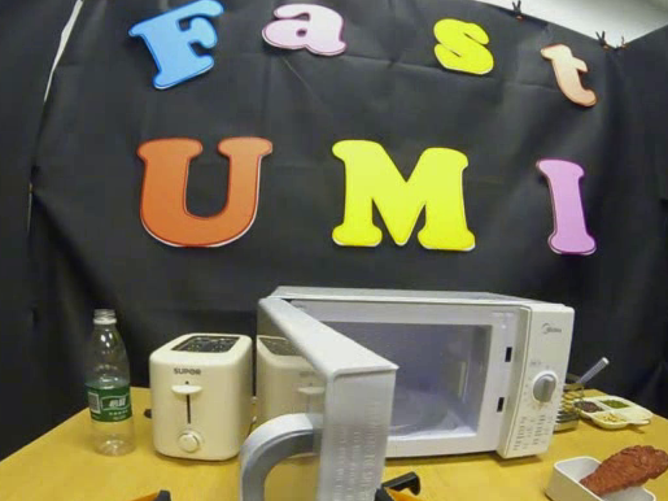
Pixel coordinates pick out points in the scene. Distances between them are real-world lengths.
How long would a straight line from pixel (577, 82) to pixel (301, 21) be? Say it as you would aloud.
Eighty-five centimetres.
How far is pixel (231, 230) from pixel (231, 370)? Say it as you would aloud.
Forty-six centimetres.
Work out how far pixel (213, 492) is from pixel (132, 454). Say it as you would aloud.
Fifteen centimetres.
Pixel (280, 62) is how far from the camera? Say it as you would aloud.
Ninety-six centimetres.
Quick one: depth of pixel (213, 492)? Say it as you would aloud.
Thirty-six centimetres.
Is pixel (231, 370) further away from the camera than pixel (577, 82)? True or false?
False.
